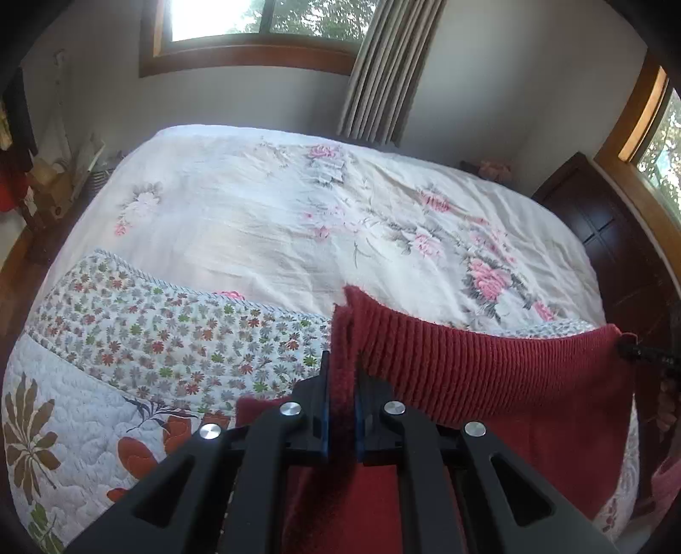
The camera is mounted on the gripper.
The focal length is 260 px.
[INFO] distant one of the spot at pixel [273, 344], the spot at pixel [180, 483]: spot at pixel [273, 344]
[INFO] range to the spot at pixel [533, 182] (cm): 122
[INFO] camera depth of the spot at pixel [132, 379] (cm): 18
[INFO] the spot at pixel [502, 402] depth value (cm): 15
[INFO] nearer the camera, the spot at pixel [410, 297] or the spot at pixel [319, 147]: spot at pixel [410, 297]
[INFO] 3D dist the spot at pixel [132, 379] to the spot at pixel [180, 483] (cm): 21
